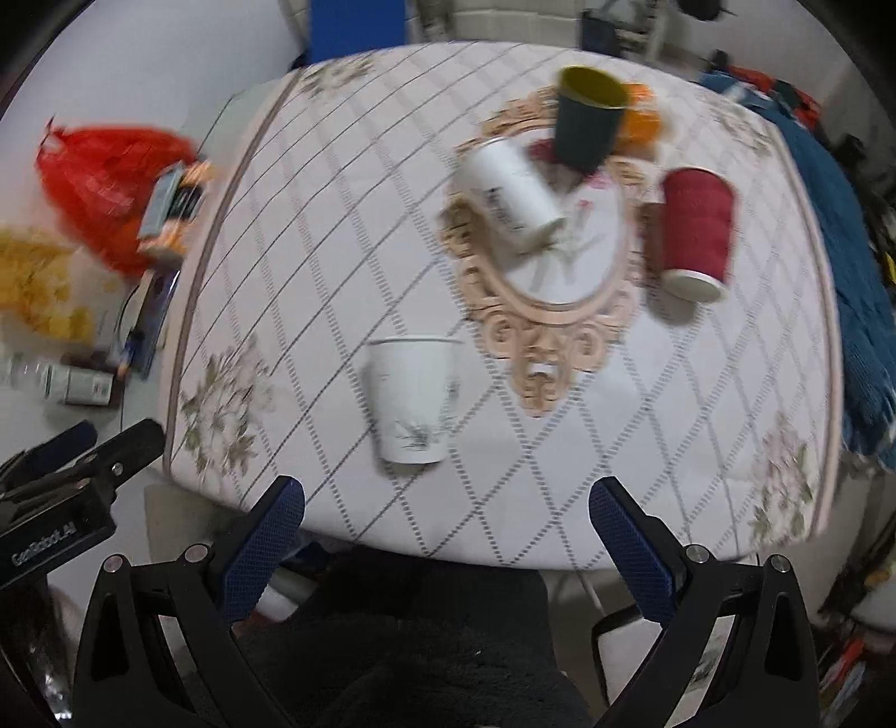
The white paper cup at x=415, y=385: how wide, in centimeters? 6.3
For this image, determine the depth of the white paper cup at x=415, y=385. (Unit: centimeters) 23.4
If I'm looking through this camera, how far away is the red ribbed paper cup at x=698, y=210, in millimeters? 204
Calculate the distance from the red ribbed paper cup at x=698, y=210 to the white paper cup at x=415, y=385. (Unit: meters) 0.275
